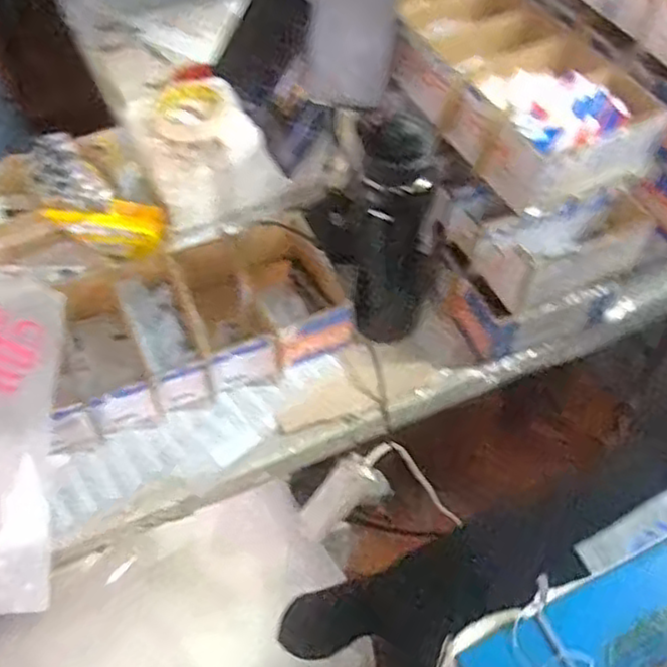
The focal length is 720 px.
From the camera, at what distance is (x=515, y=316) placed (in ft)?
2.465

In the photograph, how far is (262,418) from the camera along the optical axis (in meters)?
0.782

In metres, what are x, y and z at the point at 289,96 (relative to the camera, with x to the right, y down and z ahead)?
(-0.053, -0.287, 0.873)

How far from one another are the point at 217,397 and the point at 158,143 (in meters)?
0.325

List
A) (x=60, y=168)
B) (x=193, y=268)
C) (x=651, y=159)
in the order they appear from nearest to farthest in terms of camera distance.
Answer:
1. (x=651, y=159)
2. (x=193, y=268)
3. (x=60, y=168)

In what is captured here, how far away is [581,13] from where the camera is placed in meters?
0.815

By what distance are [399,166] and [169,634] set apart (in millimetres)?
766

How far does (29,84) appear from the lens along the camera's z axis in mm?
1851

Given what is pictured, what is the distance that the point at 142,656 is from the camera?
102.7 centimetres

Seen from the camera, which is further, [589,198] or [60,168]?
[60,168]

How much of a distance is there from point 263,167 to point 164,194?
13.2 centimetres

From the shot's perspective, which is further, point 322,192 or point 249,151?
point 322,192

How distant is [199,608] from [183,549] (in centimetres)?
8.7

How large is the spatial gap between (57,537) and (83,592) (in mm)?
409

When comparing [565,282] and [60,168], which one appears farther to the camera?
[60,168]

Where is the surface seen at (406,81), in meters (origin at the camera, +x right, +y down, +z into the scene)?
(0.084, -0.291, 0.832)

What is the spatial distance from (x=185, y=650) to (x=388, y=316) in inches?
23.21

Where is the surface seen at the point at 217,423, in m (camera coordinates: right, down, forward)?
(-0.126, 0.097, 0.777)

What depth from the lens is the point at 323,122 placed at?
83.1 cm

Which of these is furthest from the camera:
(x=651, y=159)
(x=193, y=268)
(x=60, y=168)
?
(x=60, y=168)

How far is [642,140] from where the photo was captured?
72.3cm

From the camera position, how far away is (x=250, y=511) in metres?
1.093

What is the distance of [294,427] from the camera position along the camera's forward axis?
75.6 centimetres
